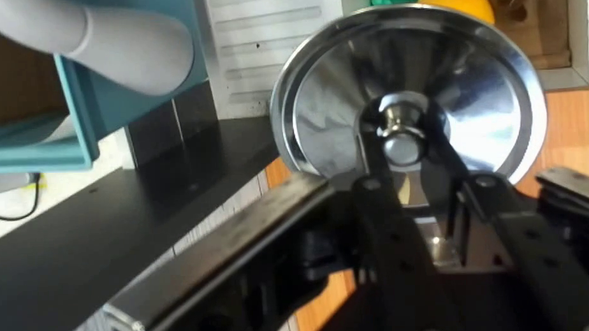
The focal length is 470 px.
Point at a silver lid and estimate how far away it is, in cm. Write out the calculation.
Pixel: (408, 63)
Endpoints: (273, 87), (543, 96)
Apparent size = sqrt((543 - 273)**2 + (96 - 87)**2) = 270 px
Actual size ~ 9.5 cm
Distance = focal length * actual size / apparent size = 470 * 9.5 / 270 = 16.5 cm
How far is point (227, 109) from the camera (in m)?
0.368
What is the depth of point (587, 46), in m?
0.323
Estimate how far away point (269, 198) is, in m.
0.118
